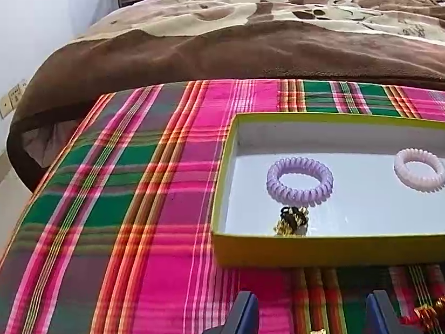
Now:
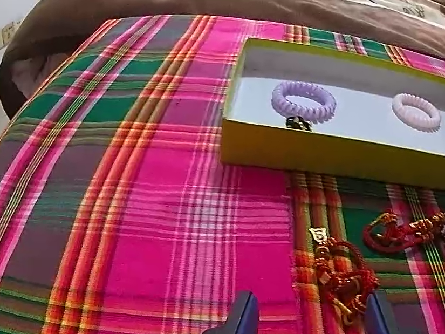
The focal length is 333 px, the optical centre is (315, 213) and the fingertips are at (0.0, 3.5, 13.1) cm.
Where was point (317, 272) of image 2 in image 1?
out of view
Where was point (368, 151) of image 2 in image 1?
[367, 244]
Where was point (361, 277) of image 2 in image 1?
out of view
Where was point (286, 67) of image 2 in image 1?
[281, 139]
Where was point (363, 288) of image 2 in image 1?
out of view
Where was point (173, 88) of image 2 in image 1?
[168, 179]
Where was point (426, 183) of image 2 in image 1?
[432, 259]
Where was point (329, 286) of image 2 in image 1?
out of view
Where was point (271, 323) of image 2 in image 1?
out of view
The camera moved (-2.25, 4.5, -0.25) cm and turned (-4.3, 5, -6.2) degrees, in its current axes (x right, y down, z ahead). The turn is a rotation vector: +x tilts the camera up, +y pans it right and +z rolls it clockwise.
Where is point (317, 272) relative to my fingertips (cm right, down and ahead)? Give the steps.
In image 1: out of view, so can't triangulate
Estimated depth ≈ 16.9 cm
Right of the camera = (x - centre x) * depth / focal length = (317 - 315) * 16.9 / 333 = 0.1 cm
Down from the camera = (y - centre y) * depth / focal length = (272 - 213) * 16.9 / 333 = 3.0 cm
Offset = (right, down, depth) - fingertips = (0.1, 3.0, 16.9) - (0.0, 3.5, 13.1) = (0.1, -0.5, 3.8) cm
Between the fingers? no
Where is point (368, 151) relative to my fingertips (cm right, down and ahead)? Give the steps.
In image 1: (367, 244)
Lens distortion: small
Without the rotation = (367, 244) rotated by (4.3, -5, 6.2) degrees = (335, 223)
Shift in y = 223 - 151 = 72 px
Pixels from centre = 223 - 213 = 10 px
Depth = (focal length * move down - pixels from centre * move ahead) / shift = (333 * 4.5 - 10 * (-0.25)) / 72 = (1498.5 - (-2.5)) / 72 = 1501 / 72 = 20.8 cm
Right of the camera ≈ 3.4 cm
Down from the camera ≈ -4.0 cm
Offset = (right, down, depth) - fingertips = (3.4, -4.0, 20.8) - (0.0, 3.5, 13.1) = (3.4, -7.5, 7.7) cm
Between the fingers? no
